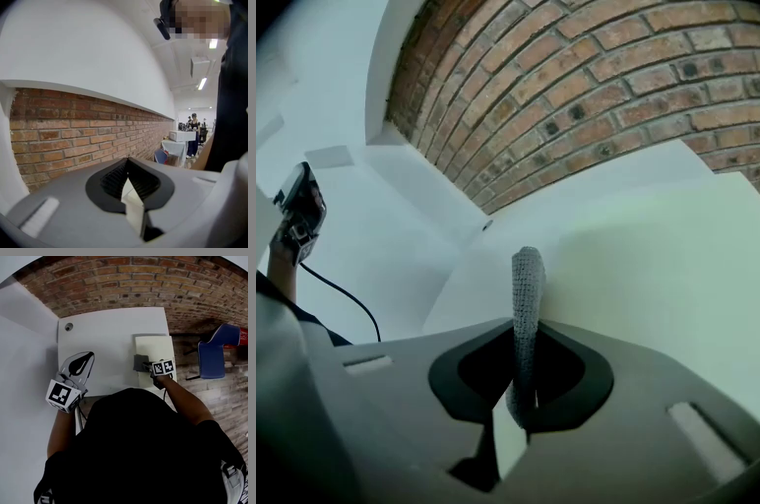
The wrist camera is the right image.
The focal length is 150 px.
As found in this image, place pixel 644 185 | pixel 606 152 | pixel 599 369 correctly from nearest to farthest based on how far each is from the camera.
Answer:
pixel 599 369 → pixel 644 185 → pixel 606 152

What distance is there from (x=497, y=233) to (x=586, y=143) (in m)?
0.396

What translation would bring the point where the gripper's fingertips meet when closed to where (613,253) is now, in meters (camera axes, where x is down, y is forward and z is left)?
(-0.047, 0.048, -0.123)

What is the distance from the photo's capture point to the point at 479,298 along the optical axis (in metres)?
0.373

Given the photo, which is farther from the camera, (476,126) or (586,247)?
(476,126)

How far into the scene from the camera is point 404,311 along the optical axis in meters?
0.582

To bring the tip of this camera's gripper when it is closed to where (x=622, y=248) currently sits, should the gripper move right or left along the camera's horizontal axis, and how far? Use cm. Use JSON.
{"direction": "right", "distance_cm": 13.2}

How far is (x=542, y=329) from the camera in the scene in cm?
7.4

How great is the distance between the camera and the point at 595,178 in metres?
0.313

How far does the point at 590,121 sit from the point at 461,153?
455 millimetres

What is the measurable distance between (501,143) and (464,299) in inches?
19.36

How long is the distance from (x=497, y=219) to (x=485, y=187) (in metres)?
0.150

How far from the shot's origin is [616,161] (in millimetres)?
284

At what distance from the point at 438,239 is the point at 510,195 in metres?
0.379

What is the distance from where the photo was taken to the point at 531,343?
78mm

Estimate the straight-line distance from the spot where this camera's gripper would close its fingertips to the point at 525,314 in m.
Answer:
0.031

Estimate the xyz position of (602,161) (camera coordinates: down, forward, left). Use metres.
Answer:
(-0.251, 0.317, -0.255)

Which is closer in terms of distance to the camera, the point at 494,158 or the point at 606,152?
the point at 606,152

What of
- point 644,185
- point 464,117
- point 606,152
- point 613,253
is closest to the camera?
point 613,253

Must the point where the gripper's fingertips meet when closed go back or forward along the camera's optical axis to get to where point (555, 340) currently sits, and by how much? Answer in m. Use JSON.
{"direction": "back", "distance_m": 0.044}

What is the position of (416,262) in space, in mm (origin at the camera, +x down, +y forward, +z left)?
(46, 612, 405)

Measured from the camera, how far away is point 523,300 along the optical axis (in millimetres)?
83

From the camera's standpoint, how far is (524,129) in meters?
0.343

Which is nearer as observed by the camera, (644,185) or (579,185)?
(644,185)

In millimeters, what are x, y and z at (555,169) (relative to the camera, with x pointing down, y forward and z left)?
(-261, 406, -143)

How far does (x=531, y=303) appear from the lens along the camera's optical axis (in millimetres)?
81

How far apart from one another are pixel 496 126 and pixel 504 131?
29 mm
